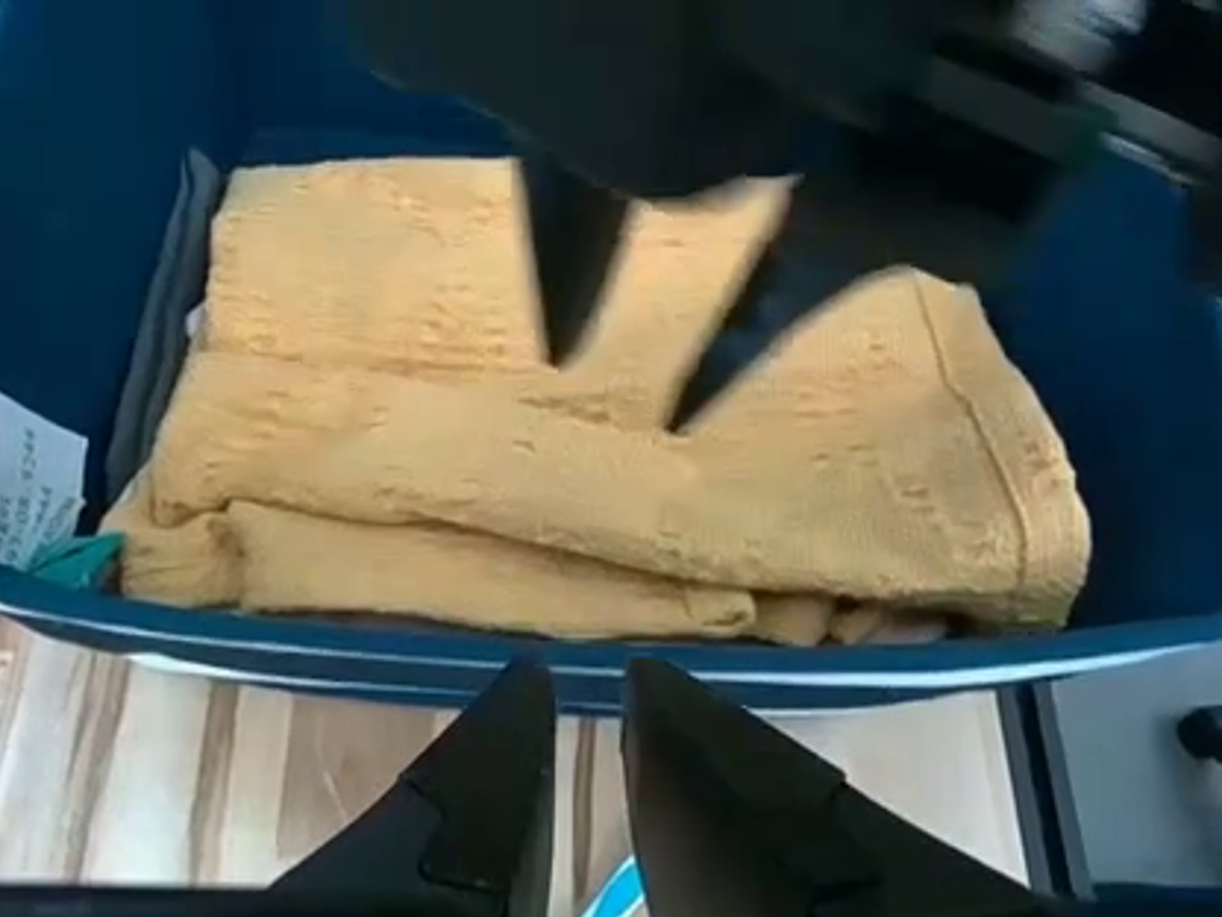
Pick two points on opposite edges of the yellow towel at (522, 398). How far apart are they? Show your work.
Actual size ≈ 24.1 cm
Opposite edges: (185, 373), (1058, 439)
Apparent size = √((1058 − 185)² + (439 − 373)²) = 875 px
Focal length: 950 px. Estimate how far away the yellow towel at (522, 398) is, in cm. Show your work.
Depth = focal length × actual size ÷ apparent size = 950 × 24.1 ÷ 875 = 26.2 cm
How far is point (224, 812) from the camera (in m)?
0.280
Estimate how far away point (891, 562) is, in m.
0.241
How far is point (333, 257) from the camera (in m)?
0.310
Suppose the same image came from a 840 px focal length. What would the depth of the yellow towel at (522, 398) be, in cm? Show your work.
Depth = focal length × actual size ÷ apparent size = 840 × 24.1 ÷ 875 = 23.1 cm
